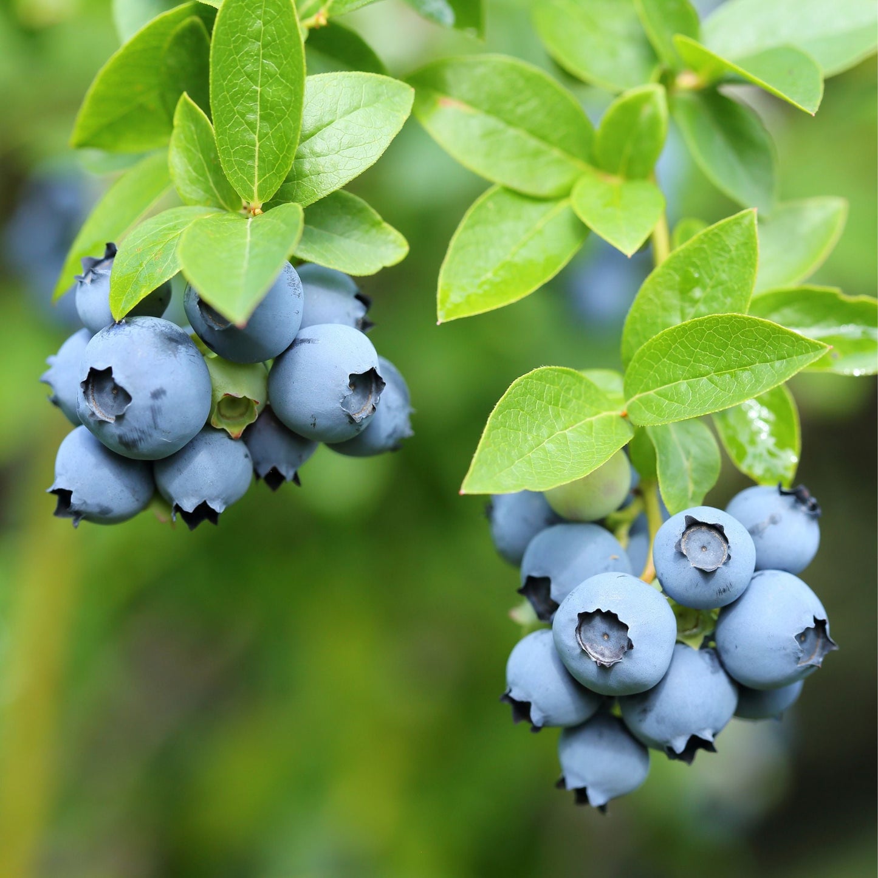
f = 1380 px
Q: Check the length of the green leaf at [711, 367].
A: around 2.3cm
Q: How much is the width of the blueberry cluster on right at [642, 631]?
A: around 4.0cm
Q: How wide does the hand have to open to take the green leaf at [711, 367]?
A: around 1.1cm
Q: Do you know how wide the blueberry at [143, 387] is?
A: around 1.5cm
